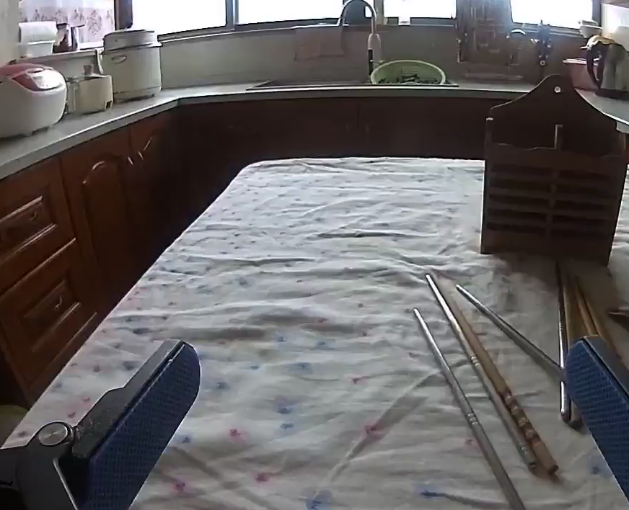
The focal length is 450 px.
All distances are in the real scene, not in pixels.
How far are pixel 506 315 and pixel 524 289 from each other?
0.157ft

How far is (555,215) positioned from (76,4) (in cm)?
231.9

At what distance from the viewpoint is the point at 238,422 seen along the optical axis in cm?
25.9

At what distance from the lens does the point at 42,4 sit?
4.932 feet

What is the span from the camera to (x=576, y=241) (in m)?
0.394

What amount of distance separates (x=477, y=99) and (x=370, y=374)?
140.3cm

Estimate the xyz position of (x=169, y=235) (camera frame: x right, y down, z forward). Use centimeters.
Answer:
(-55.8, -6.7, 165.3)

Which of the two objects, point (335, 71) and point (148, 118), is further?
point (335, 71)

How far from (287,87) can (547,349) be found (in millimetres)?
1495

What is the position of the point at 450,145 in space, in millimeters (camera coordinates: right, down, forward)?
(488, -396, 1524)

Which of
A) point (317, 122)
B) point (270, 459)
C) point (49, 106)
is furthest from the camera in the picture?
point (317, 122)

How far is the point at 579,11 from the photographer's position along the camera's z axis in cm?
176.9

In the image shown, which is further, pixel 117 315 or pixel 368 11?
pixel 368 11

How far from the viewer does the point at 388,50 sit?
6.151 feet

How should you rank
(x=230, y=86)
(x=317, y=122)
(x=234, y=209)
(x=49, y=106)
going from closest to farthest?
(x=234, y=209) → (x=49, y=106) → (x=317, y=122) → (x=230, y=86)

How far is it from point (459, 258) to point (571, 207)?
0.412ft

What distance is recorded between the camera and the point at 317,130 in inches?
62.31

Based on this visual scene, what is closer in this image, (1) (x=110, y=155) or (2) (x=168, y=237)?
(1) (x=110, y=155)

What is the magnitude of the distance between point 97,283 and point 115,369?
1027 millimetres

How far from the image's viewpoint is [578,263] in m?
0.395

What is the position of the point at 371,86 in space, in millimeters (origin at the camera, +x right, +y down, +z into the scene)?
(194, -594, 1488)

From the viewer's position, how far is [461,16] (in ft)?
5.417

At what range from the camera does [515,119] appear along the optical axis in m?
0.421
